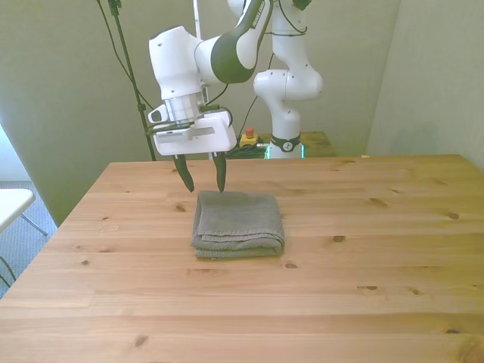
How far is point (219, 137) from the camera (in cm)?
61.8
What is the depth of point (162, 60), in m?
0.574
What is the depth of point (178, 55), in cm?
57.4
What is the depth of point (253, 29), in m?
0.610
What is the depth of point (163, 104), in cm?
62.0
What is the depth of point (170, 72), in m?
0.579
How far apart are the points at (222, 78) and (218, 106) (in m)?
0.057
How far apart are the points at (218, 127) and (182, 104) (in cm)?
8.5
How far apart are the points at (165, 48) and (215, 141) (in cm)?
20.0
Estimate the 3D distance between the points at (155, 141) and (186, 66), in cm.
19.2
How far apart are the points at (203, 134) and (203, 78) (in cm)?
12.1
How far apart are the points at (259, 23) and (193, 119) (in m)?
0.244
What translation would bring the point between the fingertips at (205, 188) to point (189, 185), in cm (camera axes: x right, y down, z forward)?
-4.0, -0.7, 0.9
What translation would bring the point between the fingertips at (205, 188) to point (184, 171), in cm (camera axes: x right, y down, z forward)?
-4.8, -4.1, -0.6
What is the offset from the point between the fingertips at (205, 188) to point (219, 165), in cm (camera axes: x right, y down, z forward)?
3.8, -5.3, -5.2
